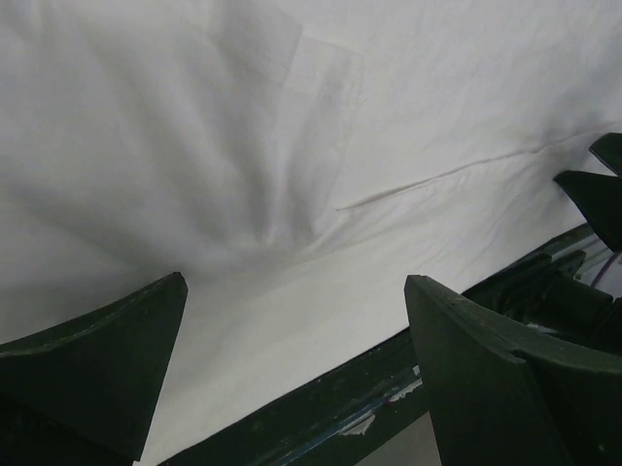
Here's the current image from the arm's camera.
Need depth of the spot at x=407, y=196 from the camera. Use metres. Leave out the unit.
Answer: 0.232
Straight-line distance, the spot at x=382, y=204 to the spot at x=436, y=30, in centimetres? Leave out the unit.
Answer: 9.5
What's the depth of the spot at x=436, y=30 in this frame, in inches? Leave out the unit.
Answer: 7.7
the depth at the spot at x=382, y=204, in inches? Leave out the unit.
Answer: 8.7
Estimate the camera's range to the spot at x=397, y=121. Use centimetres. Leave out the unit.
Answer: 20.3
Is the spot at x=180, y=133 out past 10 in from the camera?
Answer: no
